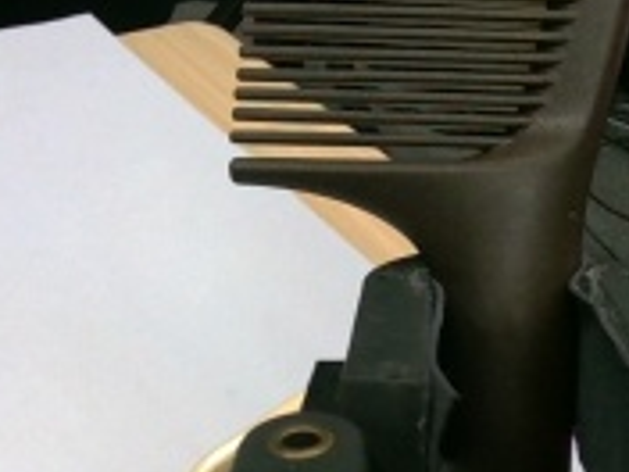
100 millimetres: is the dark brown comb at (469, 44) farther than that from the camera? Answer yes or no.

No.

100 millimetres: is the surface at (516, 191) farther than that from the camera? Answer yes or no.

No.

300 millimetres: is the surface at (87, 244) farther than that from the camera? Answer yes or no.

Yes.

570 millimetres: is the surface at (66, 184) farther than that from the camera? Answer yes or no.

No.

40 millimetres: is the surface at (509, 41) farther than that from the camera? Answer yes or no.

Yes.

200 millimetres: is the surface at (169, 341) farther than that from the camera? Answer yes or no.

Yes.

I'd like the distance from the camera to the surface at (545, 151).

76 millimetres.

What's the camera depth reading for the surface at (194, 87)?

547 millimetres.

